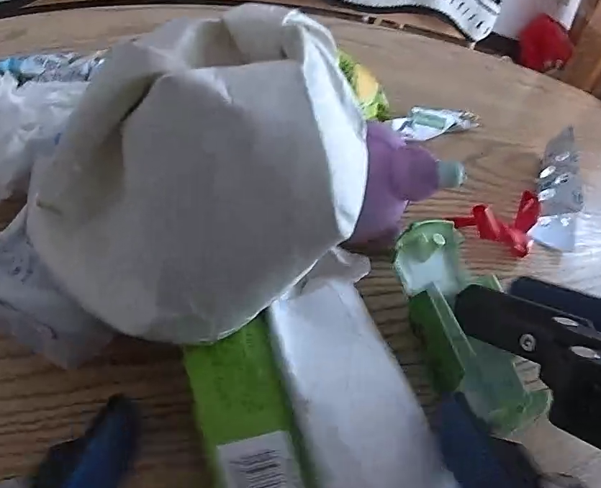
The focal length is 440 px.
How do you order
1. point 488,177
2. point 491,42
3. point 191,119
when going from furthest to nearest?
point 491,42 > point 488,177 > point 191,119

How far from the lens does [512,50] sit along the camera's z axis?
2.029m

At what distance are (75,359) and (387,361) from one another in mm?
85

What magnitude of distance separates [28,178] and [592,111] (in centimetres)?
57.2

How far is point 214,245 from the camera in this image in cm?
8.0

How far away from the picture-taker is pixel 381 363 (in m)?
0.114

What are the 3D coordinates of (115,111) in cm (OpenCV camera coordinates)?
(-3.3, -2.5, 7.4)

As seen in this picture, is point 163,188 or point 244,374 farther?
point 244,374

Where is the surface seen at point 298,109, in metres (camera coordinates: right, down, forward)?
(0.000, -0.023, 0.073)

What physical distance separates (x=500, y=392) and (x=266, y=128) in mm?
113

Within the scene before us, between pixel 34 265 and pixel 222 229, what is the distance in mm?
56

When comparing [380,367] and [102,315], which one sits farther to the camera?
[380,367]

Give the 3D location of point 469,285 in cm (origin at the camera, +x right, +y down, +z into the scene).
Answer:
(6.0, 1.4, 14.8)

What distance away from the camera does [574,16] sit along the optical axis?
1.845 meters

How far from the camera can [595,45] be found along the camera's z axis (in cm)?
166.2

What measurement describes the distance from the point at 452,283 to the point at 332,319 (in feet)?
0.191

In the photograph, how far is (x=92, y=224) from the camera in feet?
0.272

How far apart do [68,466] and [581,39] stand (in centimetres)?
248.6

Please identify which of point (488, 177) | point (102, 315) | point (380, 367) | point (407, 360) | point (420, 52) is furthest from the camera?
point (420, 52)

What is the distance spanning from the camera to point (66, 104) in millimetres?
130

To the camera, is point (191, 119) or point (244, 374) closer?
point (191, 119)

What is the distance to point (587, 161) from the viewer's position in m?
0.327

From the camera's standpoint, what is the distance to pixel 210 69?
2.76 inches
